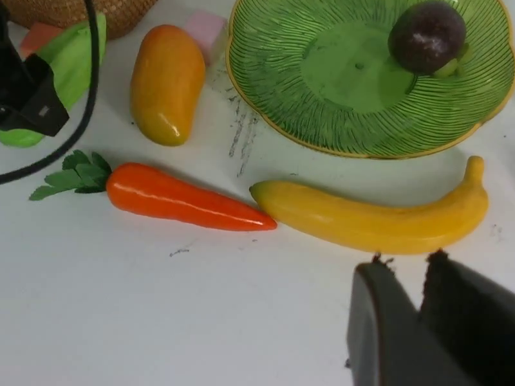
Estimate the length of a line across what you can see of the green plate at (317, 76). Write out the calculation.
Actual span: about 24.3 cm
Edge pixels: (228, 50), (514, 50)
Span in the image = 514 - 228 = 286 px
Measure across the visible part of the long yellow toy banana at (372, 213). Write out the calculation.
Actual span: about 15.3 cm
Edge pixels: (285, 224), (488, 199)
Span in the image = sqrt((488 - 285)^2 + (224 - 199)^2) = 205 px
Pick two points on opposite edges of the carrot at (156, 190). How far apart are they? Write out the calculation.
Actual span: about 16.8 cm
Edge pixels: (51, 174), (250, 205)
Span in the image = sqrt((250 - 51)^2 + (205 - 174)^2) = 201 px
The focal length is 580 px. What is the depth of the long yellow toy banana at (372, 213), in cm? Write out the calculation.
Distance = focal length * actual span / span in the image = 580 * 15.3 / 205 = 43.3 cm
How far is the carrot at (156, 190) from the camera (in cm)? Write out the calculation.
Distance = focal length * actual span / span in the image = 580 * 16.8 / 201 = 48.5 cm
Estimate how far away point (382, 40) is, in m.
0.57
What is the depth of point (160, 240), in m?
0.49
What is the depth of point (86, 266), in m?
0.49
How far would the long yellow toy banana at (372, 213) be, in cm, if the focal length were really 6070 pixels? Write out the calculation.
Distance = focal length * actual span / span in the image = 6070 * 15.3 / 205 = 453.0 cm
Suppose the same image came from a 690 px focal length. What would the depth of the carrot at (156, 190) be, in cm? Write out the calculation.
Distance = focal length * actual span / span in the image = 690 * 16.8 / 201 = 57.7 cm
